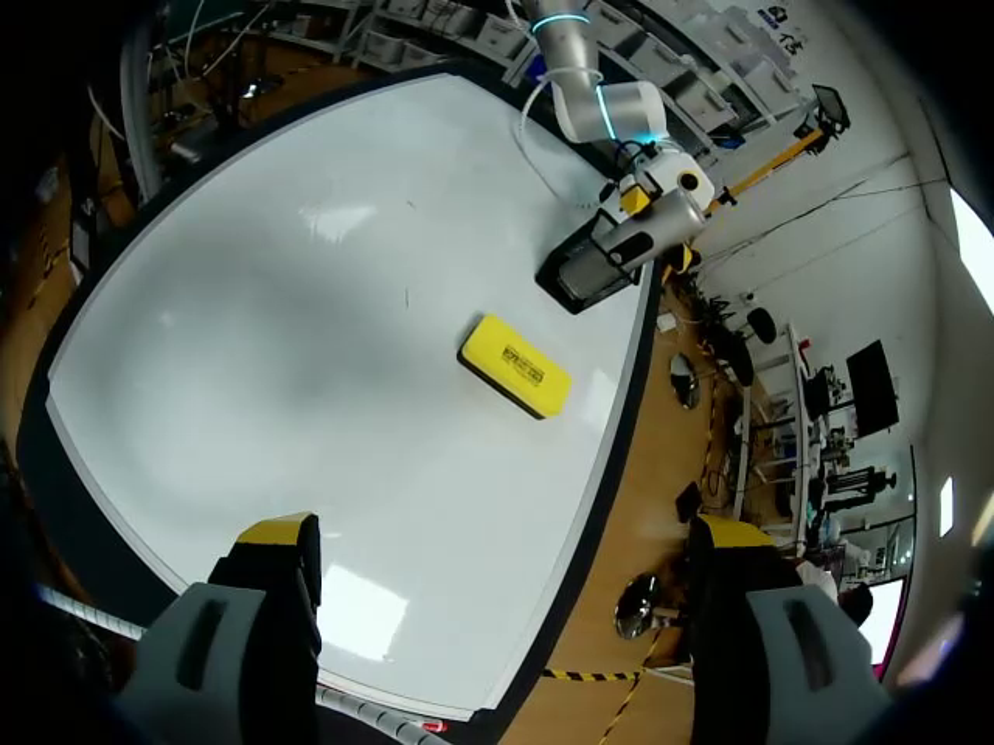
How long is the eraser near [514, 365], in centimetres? 11.0 centimetres
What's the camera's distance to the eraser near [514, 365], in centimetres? 29.6 centimetres
